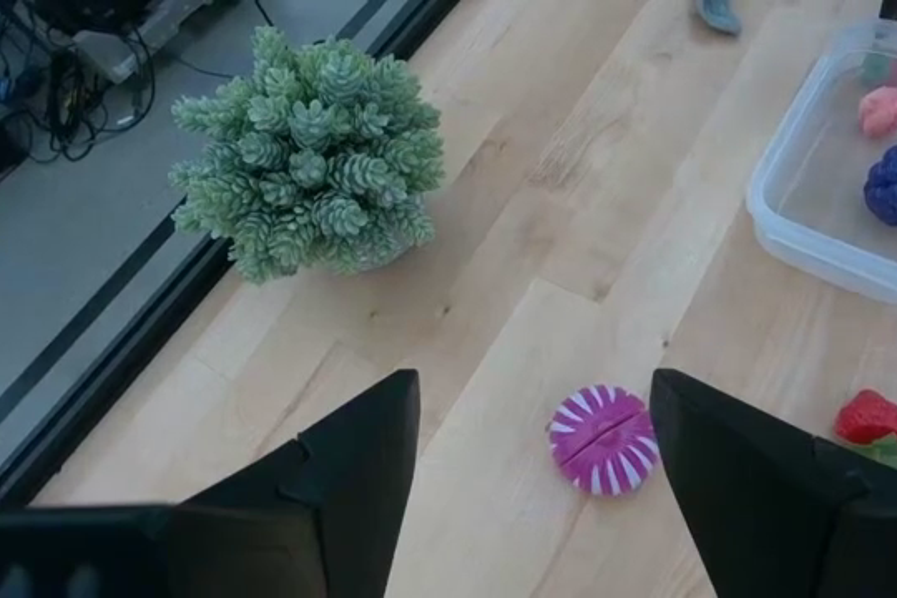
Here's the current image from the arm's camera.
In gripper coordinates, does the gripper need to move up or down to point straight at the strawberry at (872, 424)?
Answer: down
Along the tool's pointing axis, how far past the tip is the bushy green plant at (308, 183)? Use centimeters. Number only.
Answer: 17.2
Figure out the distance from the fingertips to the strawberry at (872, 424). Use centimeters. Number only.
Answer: 22.9
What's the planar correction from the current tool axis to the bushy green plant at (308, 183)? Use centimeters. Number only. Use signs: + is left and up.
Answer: +10.1, +2.1
